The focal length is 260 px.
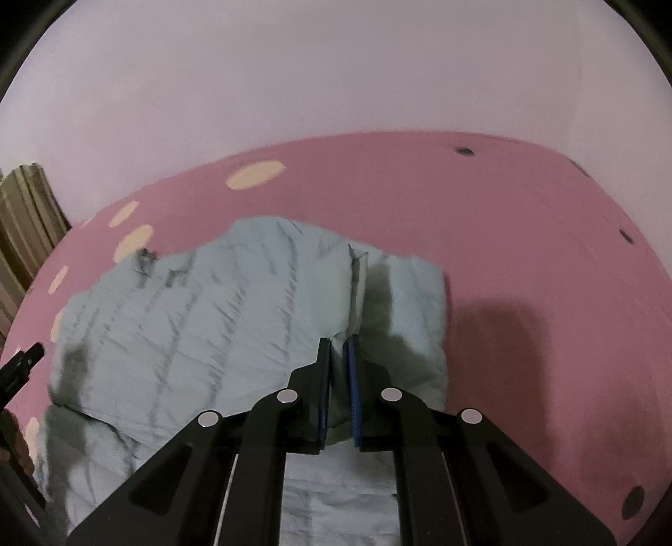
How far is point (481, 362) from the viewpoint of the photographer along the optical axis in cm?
16.0

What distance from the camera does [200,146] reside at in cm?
52.1

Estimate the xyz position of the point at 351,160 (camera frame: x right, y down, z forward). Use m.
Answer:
(0.020, -0.196, 0.380)

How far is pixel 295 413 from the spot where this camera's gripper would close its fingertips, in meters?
0.057

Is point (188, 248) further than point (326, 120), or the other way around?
point (326, 120)

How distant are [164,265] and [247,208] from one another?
0.139m

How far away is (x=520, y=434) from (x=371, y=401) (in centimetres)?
13.3

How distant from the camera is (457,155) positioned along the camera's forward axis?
0.365m

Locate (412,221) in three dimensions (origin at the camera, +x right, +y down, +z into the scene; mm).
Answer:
(79, -66, 267)

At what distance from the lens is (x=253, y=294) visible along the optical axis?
0.211 metres

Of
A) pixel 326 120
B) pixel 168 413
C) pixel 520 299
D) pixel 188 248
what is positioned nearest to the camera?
pixel 168 413

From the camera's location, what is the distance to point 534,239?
22.8 cm

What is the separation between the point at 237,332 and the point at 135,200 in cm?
62.0

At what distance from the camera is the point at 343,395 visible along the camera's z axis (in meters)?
0.108

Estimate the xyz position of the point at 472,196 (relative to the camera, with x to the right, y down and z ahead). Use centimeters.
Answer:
(17.3, -11.2, 28.9)

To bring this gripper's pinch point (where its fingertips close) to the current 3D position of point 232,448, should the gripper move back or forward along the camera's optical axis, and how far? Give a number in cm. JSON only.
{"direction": "back", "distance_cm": 6.6}

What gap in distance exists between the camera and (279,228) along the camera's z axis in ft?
0.845

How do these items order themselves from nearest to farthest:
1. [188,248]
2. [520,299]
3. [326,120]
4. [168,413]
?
[168,413] < [520,299] < [188,248] < [326,120]

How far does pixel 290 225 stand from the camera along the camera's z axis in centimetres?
25.7

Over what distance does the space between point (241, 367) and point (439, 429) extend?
0.474 feet

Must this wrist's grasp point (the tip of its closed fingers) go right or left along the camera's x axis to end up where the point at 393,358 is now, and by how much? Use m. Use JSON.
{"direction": "right", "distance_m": 0.033}

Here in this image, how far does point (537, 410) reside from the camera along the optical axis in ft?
0.410

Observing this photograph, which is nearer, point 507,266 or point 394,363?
point 394,363

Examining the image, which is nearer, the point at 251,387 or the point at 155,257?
the point at 251,387

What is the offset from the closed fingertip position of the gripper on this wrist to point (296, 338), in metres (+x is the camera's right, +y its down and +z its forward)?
(-0.031, 0.003, 0.049)

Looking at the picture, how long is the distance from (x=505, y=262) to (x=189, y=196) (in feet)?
1.654

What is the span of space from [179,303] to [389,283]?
0.197 meters
